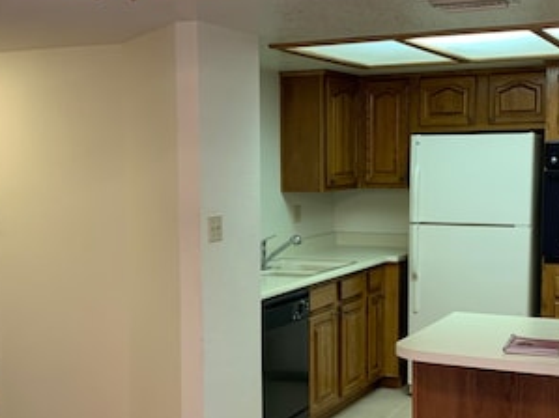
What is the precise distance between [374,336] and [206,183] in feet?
7.66

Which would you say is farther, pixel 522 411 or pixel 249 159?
pixel 249 159

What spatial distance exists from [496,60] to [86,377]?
286 centimetres

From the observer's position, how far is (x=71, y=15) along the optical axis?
11.4ft

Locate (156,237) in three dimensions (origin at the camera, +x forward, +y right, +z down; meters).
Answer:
(3.97, -0.56, 0.13)

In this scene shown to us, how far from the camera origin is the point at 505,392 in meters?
3.05

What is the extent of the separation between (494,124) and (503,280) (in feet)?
3.27

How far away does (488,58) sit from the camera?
4957 mm

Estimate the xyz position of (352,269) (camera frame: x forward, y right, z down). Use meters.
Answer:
(5.27, 0.44, 0.37)

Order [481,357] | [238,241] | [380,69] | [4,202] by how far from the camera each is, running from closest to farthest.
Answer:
[481,357]
[238,241]
[4,202]
[380,69]

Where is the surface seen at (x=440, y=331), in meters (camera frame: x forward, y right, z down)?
(3.35, 0.61, 0.47)

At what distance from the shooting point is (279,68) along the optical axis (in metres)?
5.50

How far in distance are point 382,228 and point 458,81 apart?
1.24m

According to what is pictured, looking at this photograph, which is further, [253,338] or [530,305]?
[530,305]

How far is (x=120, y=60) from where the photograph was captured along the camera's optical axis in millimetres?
4267

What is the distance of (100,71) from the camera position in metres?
4.35

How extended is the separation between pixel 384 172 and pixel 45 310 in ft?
8.21

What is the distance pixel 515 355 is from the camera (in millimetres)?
2950

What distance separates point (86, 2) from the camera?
3.20 m

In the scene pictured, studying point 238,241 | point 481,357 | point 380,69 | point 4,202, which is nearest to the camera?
point 481,357

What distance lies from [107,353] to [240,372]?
0.84 metres

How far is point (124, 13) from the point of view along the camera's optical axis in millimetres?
3454

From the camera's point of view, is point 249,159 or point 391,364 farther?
point 391,364
